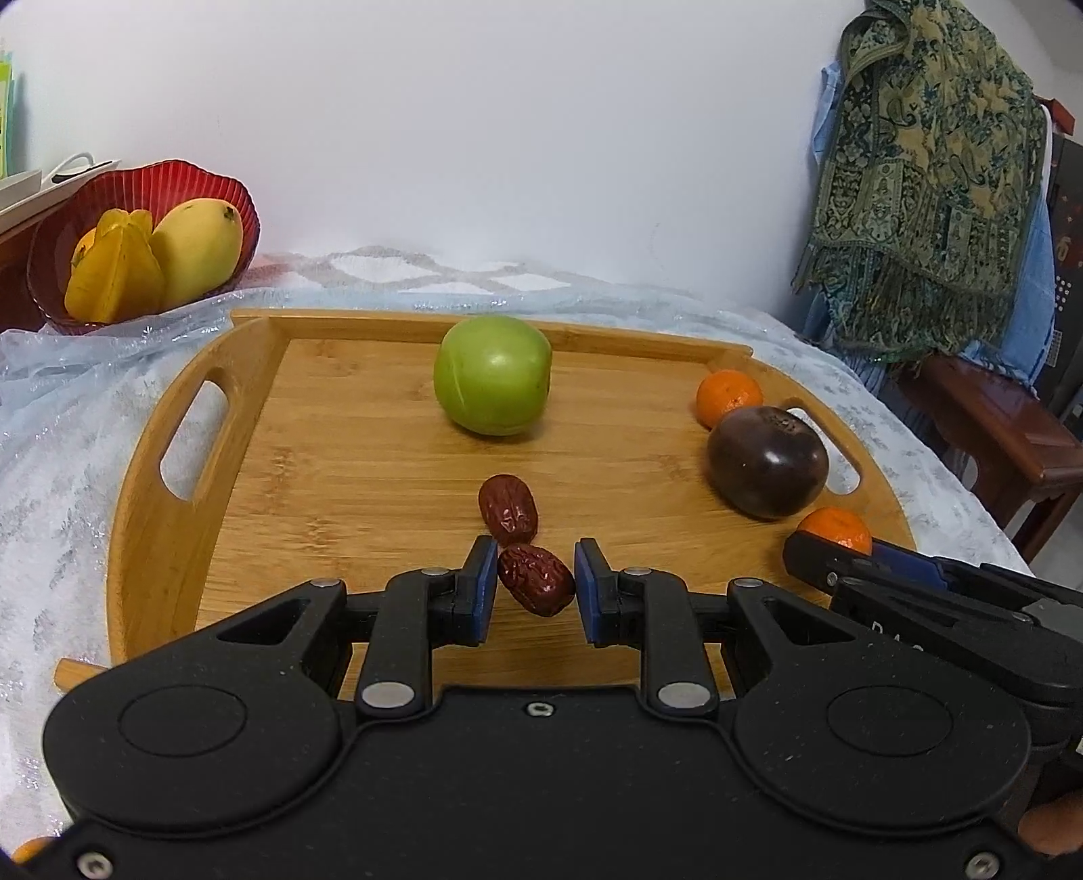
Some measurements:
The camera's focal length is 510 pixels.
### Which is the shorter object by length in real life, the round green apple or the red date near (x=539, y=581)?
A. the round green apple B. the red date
B

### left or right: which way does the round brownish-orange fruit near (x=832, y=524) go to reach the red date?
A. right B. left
B

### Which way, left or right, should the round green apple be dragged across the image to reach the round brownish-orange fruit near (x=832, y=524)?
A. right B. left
A

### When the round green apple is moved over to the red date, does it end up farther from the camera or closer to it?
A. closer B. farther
A

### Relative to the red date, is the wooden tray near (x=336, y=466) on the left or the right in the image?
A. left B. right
A

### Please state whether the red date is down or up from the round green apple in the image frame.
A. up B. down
B

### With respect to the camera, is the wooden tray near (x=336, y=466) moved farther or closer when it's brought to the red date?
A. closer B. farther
A

